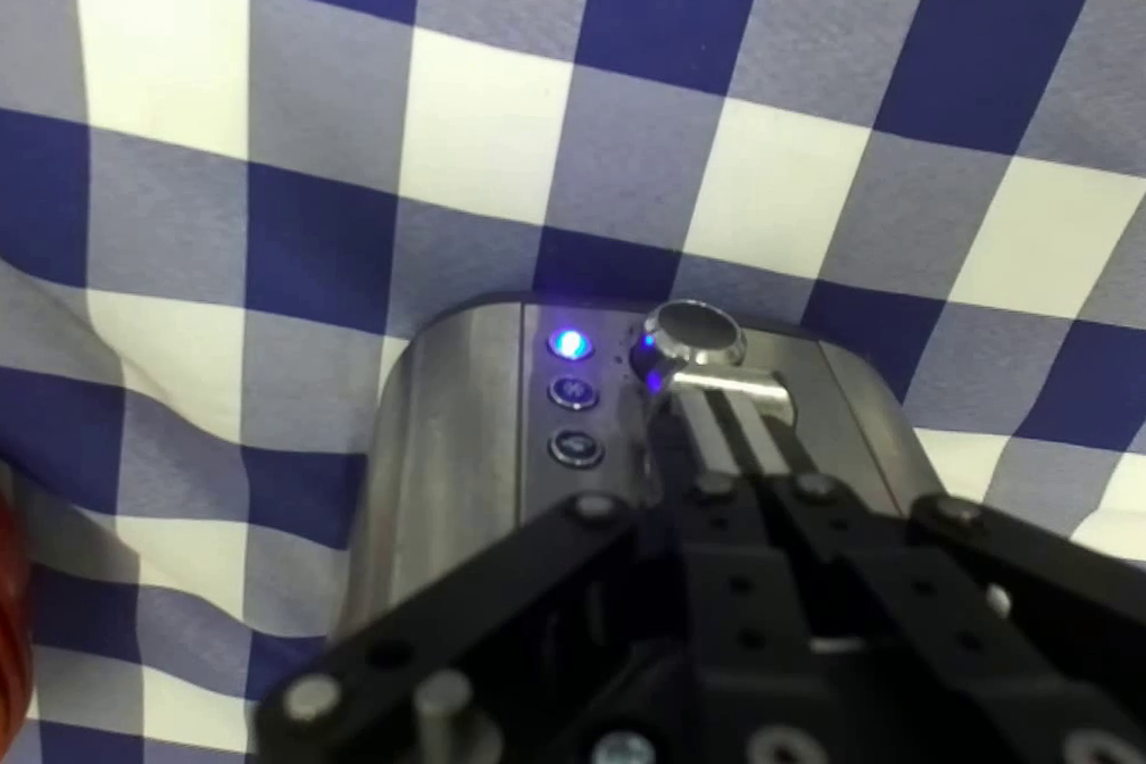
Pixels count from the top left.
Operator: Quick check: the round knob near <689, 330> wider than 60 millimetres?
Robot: No
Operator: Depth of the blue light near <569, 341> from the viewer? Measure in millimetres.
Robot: 209
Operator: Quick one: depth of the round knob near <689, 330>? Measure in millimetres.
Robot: 193
